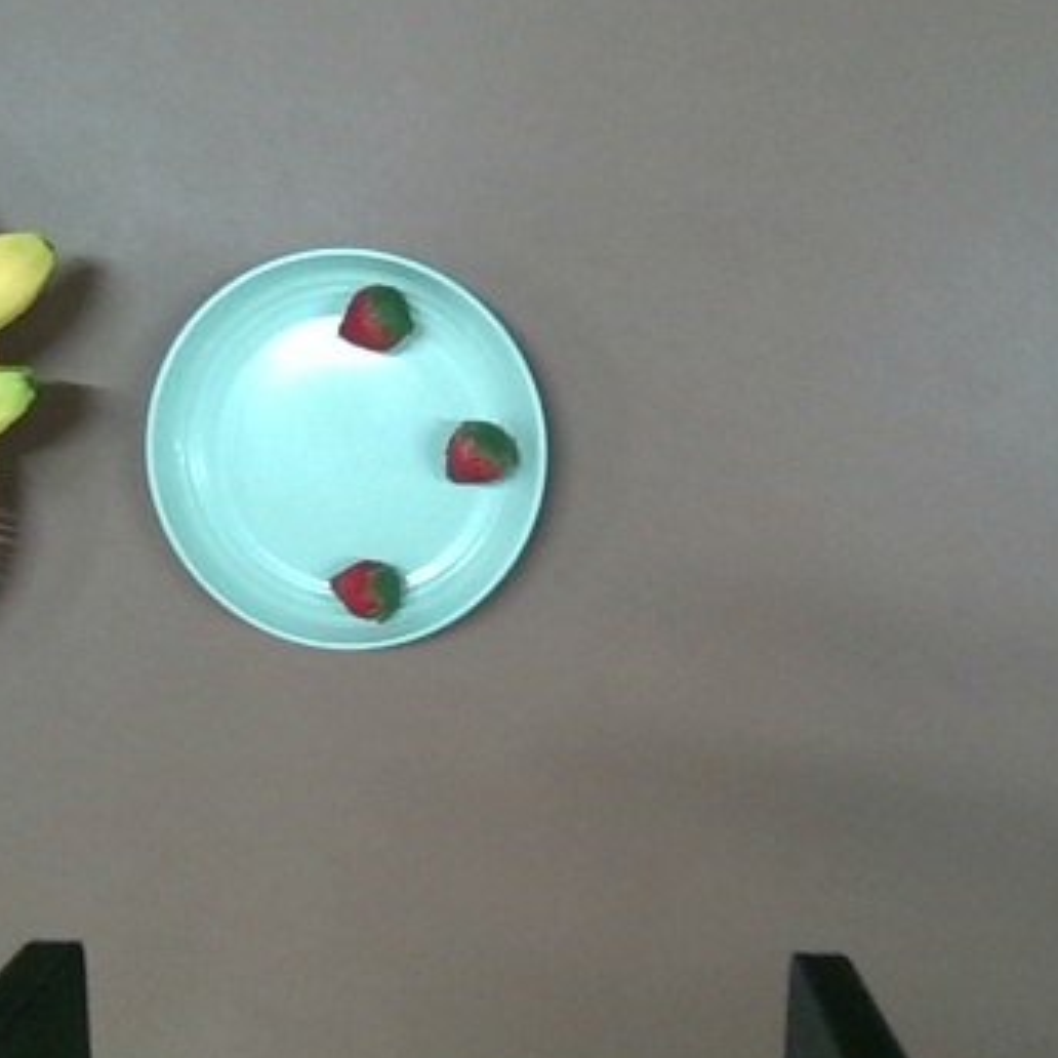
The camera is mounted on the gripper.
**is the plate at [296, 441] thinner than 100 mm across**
No.

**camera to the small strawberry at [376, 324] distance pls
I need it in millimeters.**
577

